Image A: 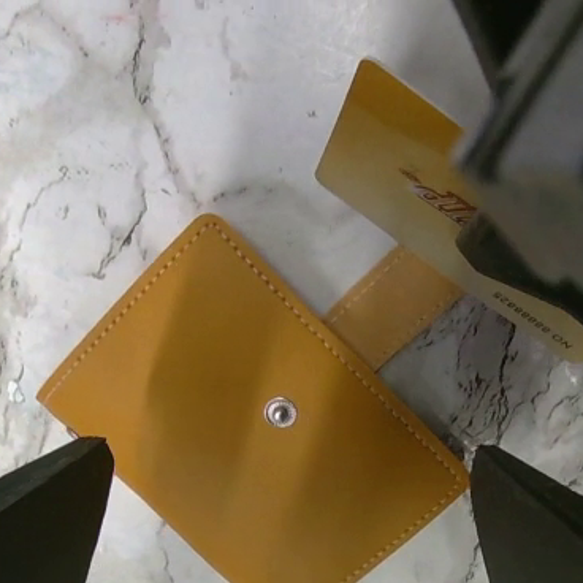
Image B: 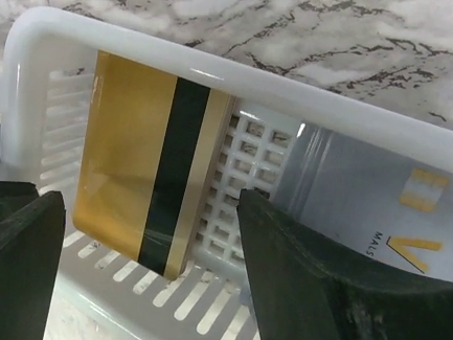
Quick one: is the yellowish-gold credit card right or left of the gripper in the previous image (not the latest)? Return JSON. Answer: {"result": "right"}
